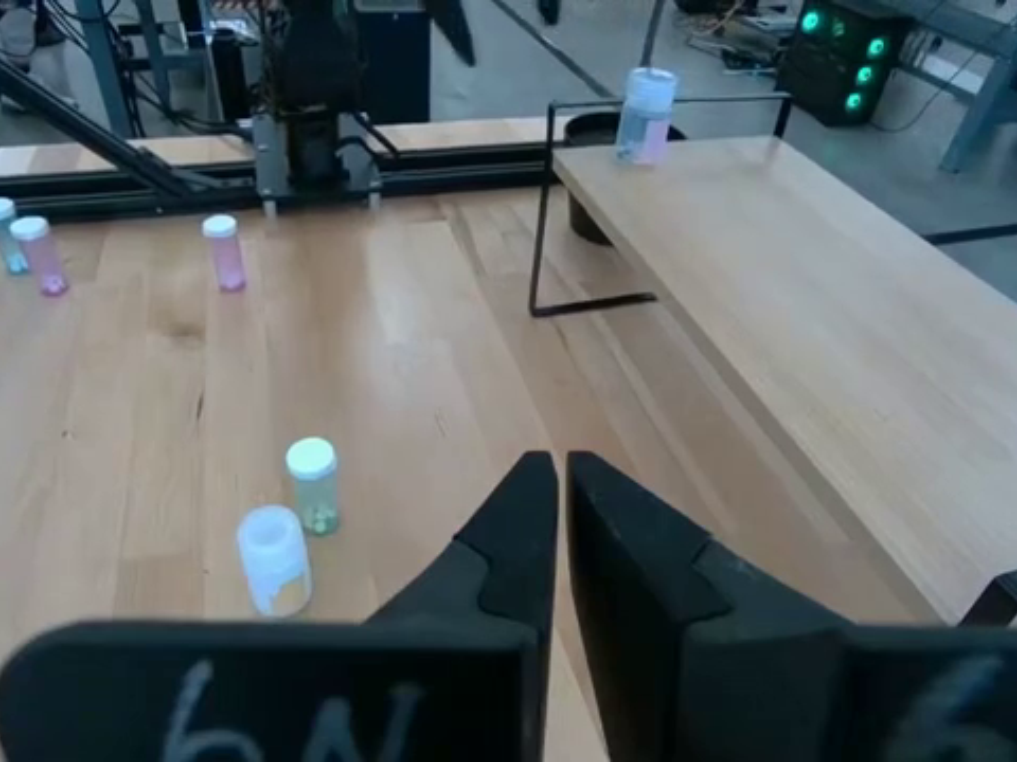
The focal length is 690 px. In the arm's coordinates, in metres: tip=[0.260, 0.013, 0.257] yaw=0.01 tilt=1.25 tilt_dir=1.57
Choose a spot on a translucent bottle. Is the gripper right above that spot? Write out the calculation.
Translucent bottle: pixel (651, 83)
Going straight down, the gripper lands: below the image
Offset right in the image ≈ 0.104 m
Offset up in the image ≈ 0.415 m
Image right, in the arm's axes = (cos(yaw), sin(yaw)) = (cos(0.01), sin(0.01)) = (1.000, 0.010)
Image up, in the arm's axes = (-sin(yaw), cos(yaw)) = (-0.010, 1.000)
Move = offset right · image right + offset up · image up = 0.104 · (1.000, 0.010) + 0.415 · (-0.010, 1.000) = (0.100, 0.416) m
New position = tip + move = (0.260, 0.013) + (0.100, 0.416) = (0.360, 0.429) m
Distance to move = √(0.100² + 0.416²) = 0.428 m
Lined up (within 0.02 m)? 0.428 ≥ 0.02, so no
